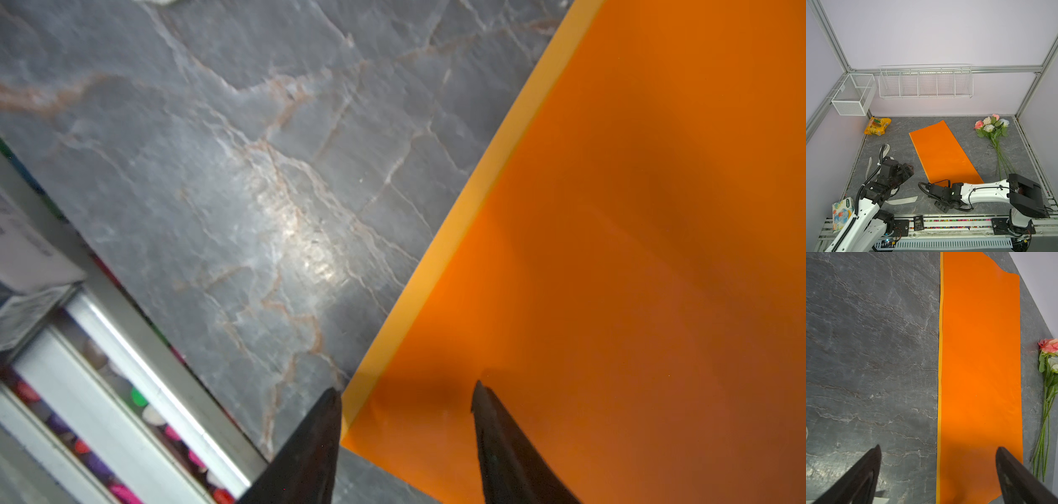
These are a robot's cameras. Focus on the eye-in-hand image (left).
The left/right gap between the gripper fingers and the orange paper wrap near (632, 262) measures 7.7 cm right.
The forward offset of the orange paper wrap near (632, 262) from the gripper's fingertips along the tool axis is 1.9 cm.
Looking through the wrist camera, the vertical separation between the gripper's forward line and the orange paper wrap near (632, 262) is 4.0 cm up.
